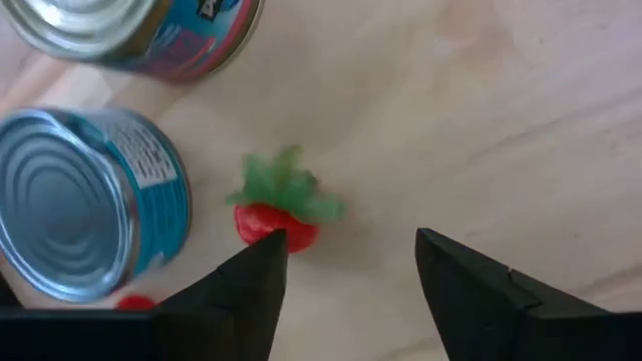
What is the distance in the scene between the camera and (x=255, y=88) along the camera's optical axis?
0.130 m

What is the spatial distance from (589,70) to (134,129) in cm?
16.7

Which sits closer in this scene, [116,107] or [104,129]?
[104,129]

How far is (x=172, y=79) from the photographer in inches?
5.19

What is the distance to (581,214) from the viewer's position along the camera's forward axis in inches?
4.20

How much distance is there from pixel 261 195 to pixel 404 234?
0.060 metres

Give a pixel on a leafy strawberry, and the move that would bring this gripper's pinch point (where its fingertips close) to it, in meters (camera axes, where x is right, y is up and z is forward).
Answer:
(276, 210), offset (-0.029, 0.008, 0.021)

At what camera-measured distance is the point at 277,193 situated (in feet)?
0.434

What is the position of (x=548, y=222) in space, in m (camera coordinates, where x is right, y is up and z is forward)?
(0.077, -0.013, 0.110)

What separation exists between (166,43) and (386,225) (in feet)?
0.323

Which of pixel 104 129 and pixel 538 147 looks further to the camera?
pixel 104 129

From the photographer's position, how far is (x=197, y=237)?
0.507ft

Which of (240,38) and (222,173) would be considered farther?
(222,173)

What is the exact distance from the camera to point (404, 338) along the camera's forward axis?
0.134m

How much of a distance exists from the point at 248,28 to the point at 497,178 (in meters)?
0.106

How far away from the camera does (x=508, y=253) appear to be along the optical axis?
11.6 cm

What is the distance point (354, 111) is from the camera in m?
0.121

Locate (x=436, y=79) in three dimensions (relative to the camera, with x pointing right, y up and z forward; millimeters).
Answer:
(39, 36, 111)

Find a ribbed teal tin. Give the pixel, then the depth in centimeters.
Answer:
(85, 205), 12.7 centimeters
